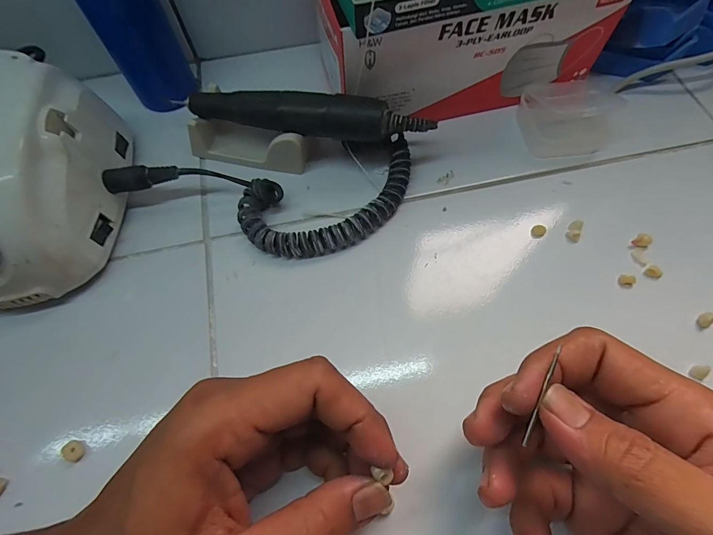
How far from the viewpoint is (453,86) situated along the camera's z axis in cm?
26.9

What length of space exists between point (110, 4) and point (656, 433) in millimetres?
379

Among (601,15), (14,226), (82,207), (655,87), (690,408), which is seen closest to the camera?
(690,408)

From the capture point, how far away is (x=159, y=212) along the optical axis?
0.266 meters

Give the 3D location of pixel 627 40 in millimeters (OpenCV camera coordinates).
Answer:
(218, -183, 297)

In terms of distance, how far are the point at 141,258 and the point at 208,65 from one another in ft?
0.631

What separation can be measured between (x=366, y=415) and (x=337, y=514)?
0.037 metres

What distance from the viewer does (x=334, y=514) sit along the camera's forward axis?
141mm

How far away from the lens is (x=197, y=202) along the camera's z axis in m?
0.271

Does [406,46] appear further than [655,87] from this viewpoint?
No

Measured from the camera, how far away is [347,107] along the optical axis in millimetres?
236

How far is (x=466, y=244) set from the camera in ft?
2.508

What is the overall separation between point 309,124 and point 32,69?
6.47 inches

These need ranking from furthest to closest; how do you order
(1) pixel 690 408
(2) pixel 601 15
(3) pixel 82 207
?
(2) pixel 601 15, (3) pixel 82 207, (1) pixel 690 408

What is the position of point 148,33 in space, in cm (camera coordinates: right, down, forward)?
(-15.4, -17.3, 27.3)

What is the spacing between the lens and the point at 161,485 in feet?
0.418

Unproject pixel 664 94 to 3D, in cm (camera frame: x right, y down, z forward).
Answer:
(25.8, -14.5, 30.9)

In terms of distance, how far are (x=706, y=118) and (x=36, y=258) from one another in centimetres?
48.1

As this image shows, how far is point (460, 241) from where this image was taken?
764mm

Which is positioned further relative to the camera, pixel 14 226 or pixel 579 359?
pixel 14 226

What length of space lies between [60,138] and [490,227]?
0.677m

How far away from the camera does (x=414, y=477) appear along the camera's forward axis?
19.4 cm
